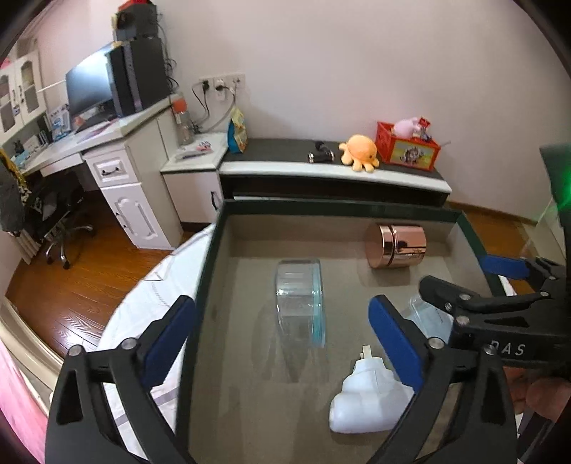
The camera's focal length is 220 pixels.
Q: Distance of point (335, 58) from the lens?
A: approximately 80.0 centimetres
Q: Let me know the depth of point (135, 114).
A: approximately 70.8 centimetres
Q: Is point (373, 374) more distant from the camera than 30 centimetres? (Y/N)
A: N
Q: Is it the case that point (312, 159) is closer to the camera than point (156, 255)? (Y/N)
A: Y
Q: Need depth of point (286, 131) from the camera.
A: approximately 112.6 centimetres
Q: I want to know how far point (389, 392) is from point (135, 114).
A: approximately 112.7 centimetres
